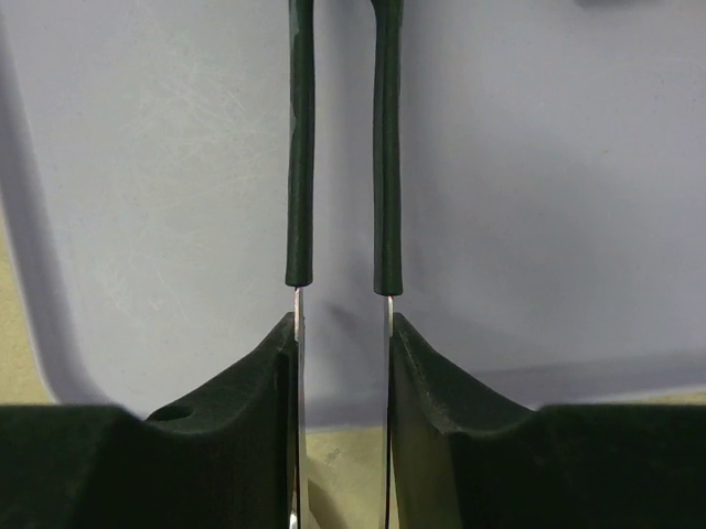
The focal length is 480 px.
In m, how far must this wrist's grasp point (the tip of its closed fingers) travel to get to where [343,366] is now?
0.03

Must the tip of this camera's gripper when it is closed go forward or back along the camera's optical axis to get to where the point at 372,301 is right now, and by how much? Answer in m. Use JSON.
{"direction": "forward", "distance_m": 0.022}

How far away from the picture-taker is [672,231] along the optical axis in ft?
0.55

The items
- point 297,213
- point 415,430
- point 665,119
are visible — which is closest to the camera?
point 415,430

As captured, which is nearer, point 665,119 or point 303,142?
point 303,142

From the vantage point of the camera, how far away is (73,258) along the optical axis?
0.17m

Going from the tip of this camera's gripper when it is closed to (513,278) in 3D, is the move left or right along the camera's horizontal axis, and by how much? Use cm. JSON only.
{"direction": "right", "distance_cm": 5.9}

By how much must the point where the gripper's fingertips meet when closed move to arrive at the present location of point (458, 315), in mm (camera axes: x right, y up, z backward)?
(40, -1, -23)

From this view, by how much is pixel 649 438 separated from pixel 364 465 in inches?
6.62

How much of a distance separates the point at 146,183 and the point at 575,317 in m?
0.16

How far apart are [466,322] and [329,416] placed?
6.1 cm

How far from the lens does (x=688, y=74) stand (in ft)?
0.52

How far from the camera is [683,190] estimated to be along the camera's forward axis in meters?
0.17

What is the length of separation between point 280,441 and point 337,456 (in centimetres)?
11.0

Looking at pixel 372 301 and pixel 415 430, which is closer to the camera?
pixel 415 430

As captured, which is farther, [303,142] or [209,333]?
[209,333]

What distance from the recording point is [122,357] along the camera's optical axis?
17.5 cm

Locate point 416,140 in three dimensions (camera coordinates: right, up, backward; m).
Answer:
(0.021, 0.042, -0.162)

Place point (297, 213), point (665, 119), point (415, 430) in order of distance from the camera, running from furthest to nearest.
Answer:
point (665, 119), point (297, 213), point (415, 430)

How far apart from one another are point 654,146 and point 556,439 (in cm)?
16.5

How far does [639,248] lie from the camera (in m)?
0.17

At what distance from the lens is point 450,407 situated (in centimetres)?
7.5

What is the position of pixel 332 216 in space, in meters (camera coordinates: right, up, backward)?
(-0.007, 0.016, -0.166)

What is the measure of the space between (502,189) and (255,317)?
0.320 ft

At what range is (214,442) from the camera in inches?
1.81

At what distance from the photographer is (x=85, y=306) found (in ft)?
0.56

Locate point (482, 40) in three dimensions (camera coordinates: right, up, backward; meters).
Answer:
(0.042, 0.073, -0.156)
